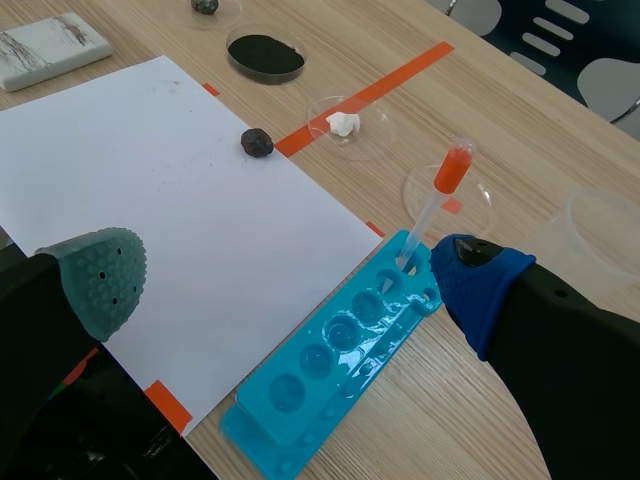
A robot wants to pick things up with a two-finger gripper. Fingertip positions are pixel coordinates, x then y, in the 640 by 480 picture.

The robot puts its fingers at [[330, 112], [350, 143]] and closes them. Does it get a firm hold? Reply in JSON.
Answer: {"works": true}

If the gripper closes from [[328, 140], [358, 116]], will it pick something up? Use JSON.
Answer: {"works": true}

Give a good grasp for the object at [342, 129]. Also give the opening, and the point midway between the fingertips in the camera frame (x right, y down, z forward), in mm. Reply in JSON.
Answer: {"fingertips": [[311, 130], [373, 124]], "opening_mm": 70, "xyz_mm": [17, -114, 402]}

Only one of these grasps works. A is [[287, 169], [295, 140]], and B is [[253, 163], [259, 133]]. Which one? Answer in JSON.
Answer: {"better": "B", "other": "misses"}

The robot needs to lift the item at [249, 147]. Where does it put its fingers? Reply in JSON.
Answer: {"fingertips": [[236, 159], [274, 135]]}

